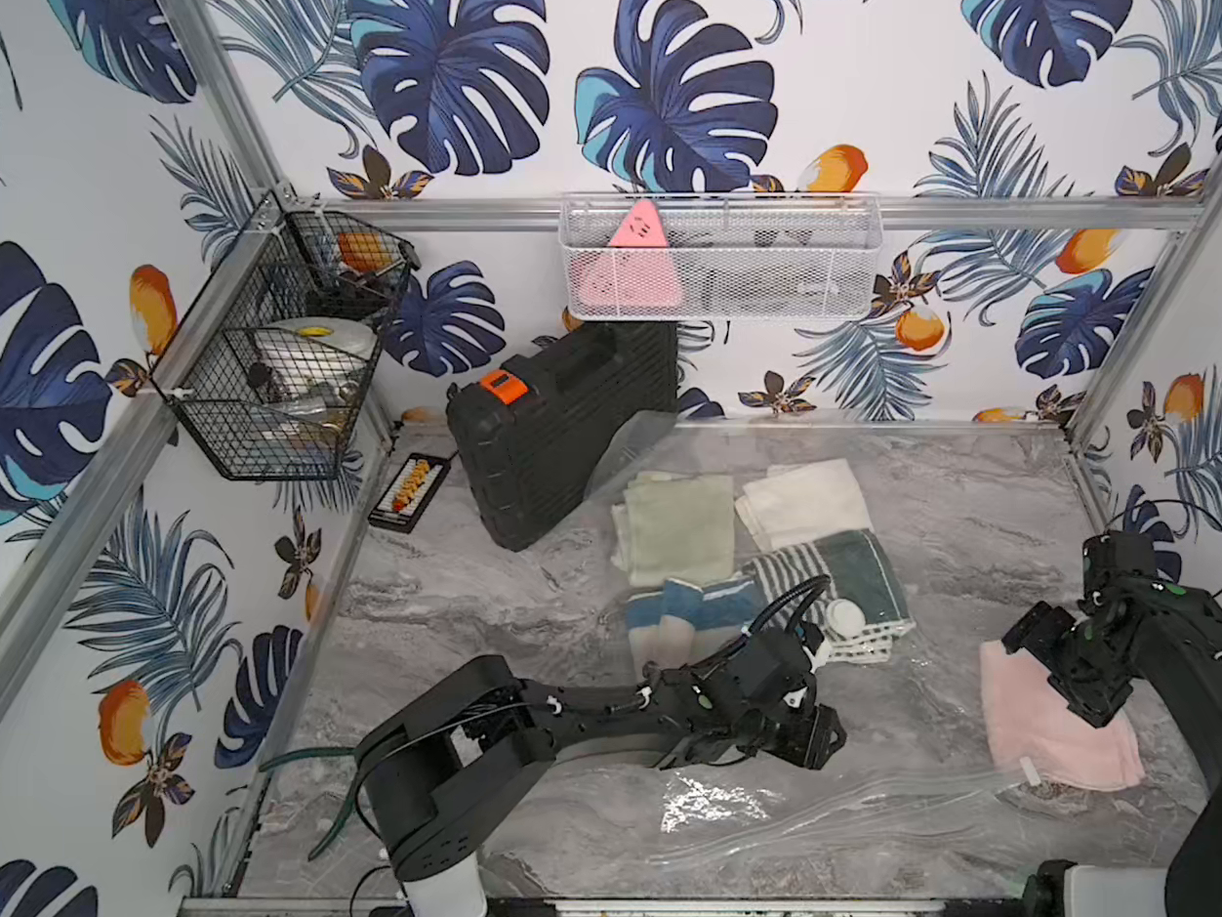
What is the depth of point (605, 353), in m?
0.987
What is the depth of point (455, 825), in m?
0.453
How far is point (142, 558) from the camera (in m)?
0.728
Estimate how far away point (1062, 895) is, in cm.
66.0
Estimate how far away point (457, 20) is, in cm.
79.0
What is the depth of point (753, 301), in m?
0.914
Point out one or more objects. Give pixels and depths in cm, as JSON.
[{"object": "white folded towel", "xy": [795, 503], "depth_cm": 111.9}, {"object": "pink triangle object", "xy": [637, 269], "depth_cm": 90.6}, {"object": "small black orange box", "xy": [402, 504], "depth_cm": 111.2}, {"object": "black plastic tool case", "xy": [534, 434], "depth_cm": 92.3}, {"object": "black wire basket", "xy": [268, 375], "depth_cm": 85.7}]
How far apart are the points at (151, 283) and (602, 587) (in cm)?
61.8
